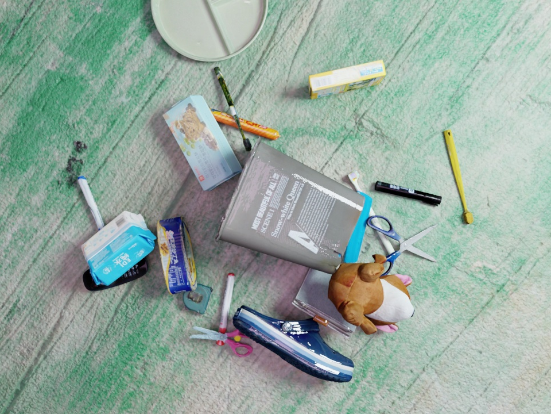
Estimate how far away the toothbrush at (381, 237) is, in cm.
103.9
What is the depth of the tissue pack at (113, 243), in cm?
101.3
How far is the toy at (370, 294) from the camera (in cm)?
96.0
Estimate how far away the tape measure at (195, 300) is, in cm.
105.2
